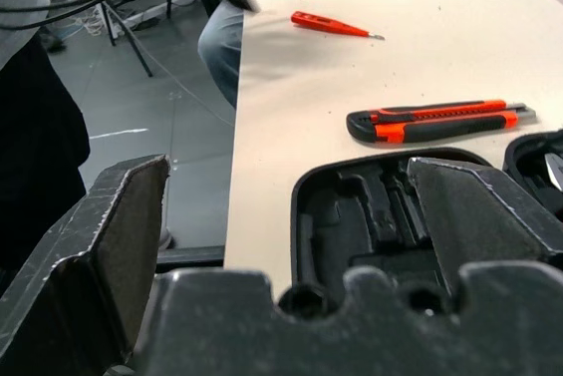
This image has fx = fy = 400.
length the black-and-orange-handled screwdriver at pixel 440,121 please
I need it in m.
about 0.149 m

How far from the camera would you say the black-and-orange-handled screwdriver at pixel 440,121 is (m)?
about 0.320 m

